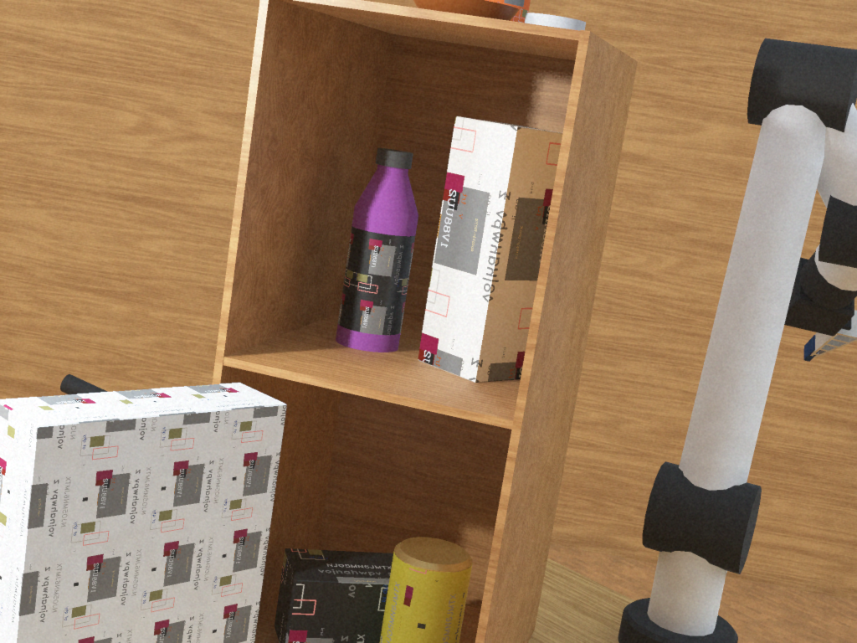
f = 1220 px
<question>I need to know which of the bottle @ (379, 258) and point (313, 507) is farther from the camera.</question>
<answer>point (313, 507)</answer>
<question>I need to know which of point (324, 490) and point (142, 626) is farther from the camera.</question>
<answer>point (324, 490)</answer>
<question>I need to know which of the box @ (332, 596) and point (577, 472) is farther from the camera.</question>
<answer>point (577, 472)</answer>
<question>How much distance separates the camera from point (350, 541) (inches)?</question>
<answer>48.8 inches</answer>
